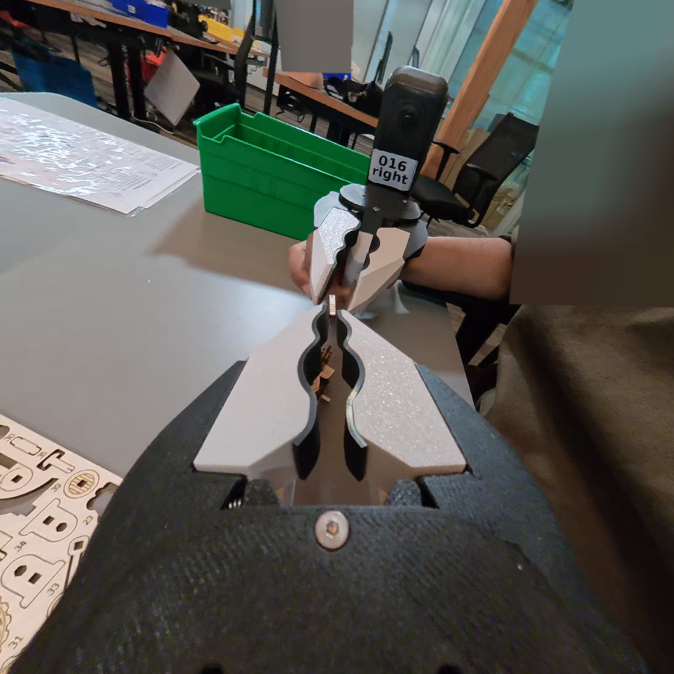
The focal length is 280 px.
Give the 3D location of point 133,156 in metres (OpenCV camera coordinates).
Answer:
(-0.313, -0.278, 0.436)

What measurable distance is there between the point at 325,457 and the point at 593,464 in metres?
0.187

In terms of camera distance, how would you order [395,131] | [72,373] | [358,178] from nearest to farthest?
1. [72,373]
2. [395,131]
3. [358,178]

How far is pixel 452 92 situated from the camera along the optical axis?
4.491 m

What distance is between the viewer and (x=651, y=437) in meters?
0.170

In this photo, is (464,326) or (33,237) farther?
(464,326)

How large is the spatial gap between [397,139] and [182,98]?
3.134 m

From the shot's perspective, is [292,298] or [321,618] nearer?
[321,618]

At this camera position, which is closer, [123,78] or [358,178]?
[358,178]

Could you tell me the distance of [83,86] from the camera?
6.764 ft

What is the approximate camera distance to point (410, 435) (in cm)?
7.1

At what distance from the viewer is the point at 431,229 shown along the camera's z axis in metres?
3.105

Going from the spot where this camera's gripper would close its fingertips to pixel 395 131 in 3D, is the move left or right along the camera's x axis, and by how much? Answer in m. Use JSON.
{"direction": "right", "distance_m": 0.045}

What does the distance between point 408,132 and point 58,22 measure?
243.5cm

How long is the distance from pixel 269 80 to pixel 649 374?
131.0 centimetres

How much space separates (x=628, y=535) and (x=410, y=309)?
28.3 cm

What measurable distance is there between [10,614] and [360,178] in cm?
61.3

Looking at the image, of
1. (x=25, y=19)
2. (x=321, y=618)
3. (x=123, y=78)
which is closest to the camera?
(x=321, y=618)

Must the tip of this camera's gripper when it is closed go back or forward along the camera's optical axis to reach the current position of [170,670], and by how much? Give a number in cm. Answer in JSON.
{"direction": "back", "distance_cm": 11.6}

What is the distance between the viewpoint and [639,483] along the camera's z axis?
0.551 feet

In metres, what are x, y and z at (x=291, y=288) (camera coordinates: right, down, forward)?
(-0.054, -0.058, 0.337)

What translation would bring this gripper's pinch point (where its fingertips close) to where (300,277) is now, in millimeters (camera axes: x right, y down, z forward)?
(-35, -42, 114)

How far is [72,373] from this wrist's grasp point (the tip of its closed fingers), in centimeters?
18.4

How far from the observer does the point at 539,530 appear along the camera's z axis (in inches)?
2.12

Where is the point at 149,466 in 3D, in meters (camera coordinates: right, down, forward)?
(-0.042, 0.029, 0.064)

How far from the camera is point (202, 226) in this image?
1.203 feet

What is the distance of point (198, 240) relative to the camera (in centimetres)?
34.2
